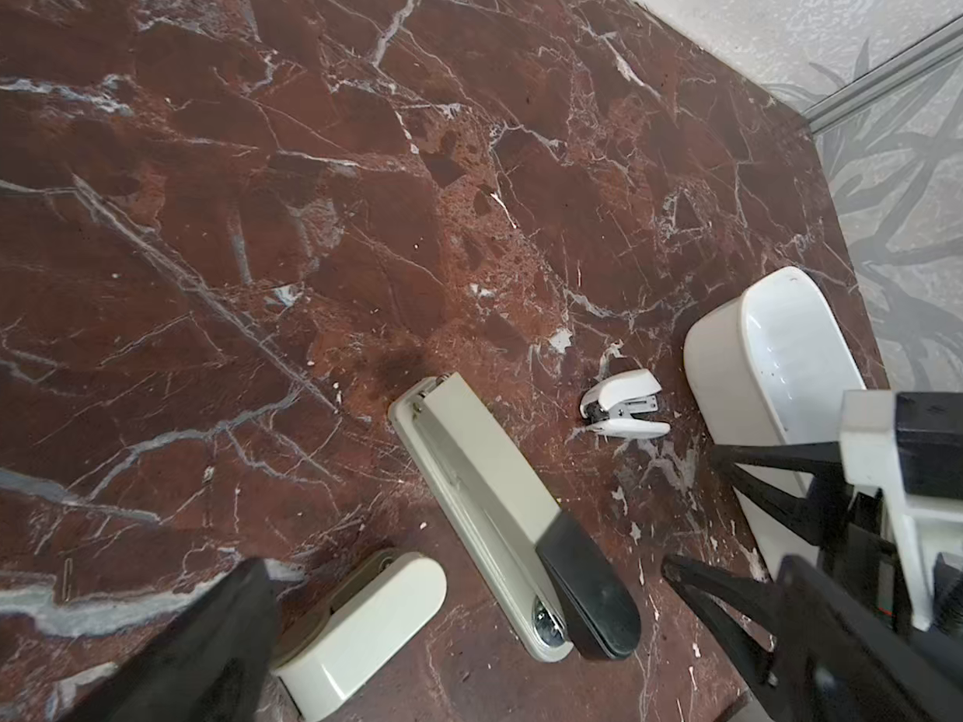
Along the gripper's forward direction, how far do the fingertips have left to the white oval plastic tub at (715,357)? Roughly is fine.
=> 26cm.
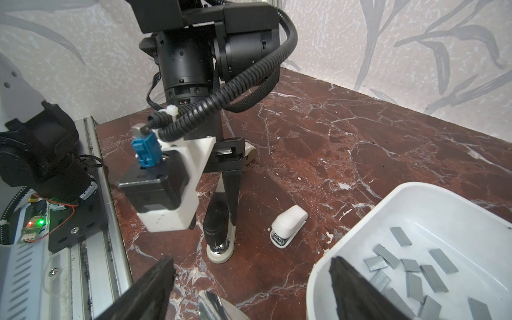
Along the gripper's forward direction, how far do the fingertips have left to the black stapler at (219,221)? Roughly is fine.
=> 10cm.
